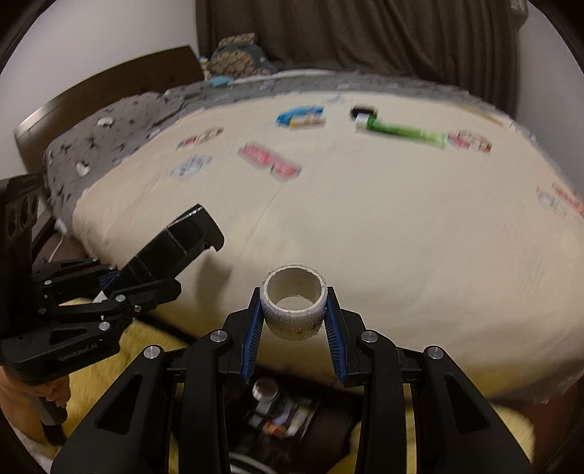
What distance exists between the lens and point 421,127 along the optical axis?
0.339m

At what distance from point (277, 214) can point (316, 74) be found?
1283mm

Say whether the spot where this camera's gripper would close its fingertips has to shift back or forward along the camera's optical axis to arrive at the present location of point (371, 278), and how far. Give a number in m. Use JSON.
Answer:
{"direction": "forward", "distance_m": 0.026}

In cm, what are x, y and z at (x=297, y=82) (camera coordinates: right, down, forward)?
(2.7, -72.1, 84.4)

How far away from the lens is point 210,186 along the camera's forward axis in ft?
0.897

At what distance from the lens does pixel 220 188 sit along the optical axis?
265 mm

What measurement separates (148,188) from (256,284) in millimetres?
283

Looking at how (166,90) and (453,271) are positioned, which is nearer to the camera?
(453,271)

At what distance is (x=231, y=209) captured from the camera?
9.13 inches

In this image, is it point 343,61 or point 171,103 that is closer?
point 171,103

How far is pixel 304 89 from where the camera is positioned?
0.665 meters

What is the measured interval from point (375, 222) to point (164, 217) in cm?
24.1

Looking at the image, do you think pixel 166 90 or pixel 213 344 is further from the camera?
pixel 166 90

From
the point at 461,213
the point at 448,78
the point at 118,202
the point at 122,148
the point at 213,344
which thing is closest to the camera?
the point at 213,344

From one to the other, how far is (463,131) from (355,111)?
237 millimetres

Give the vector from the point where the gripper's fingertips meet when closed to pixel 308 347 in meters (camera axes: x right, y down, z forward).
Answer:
(0.013, 0.054, 0.046)

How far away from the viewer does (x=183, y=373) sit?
0.062 m

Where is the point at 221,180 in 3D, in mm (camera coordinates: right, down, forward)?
(-93, -79, 280)

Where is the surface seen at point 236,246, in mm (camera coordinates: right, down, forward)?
(-49, 6, 197)

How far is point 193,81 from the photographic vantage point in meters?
1.272

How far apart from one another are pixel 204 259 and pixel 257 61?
5.816 feet

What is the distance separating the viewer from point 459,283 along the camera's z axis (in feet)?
0.440

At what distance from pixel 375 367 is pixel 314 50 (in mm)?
1795

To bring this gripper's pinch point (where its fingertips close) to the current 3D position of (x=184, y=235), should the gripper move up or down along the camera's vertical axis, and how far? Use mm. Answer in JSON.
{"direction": "up", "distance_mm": 40}

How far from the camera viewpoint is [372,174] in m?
0.240

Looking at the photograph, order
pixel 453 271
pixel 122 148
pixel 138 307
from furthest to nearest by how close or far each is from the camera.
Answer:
1. pixel 122 148
2. pixel 453 271
3. pixel 138 307

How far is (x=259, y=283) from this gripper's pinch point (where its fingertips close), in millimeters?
56
